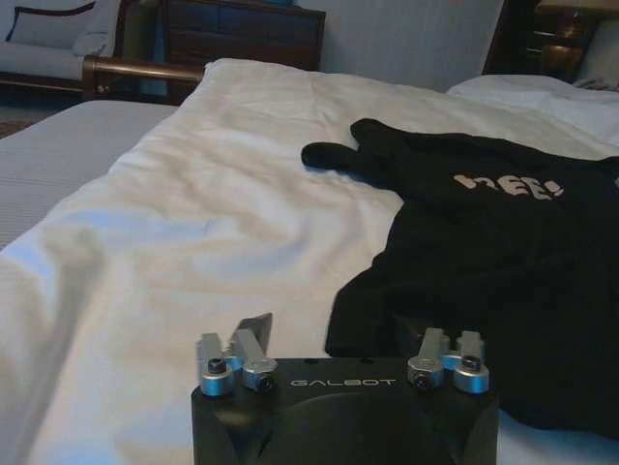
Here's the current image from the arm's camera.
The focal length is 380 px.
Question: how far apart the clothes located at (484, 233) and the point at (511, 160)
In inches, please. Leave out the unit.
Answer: 13.7

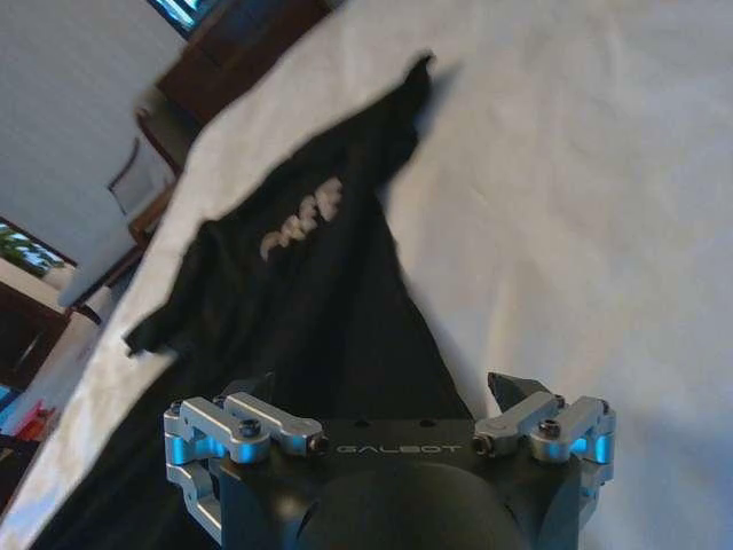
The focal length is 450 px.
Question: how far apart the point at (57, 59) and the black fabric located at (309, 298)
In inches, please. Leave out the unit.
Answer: 150.2

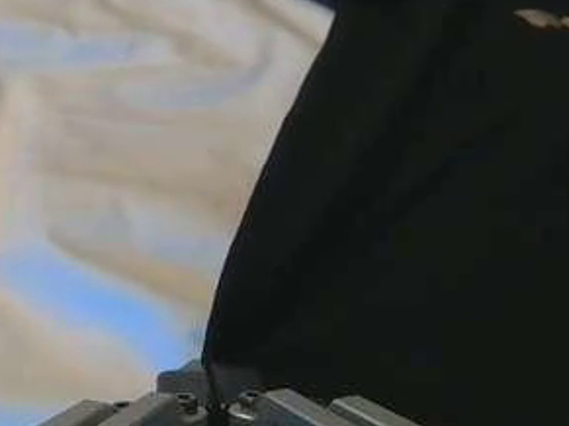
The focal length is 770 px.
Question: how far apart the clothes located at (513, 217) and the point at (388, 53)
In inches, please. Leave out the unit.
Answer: 6.2

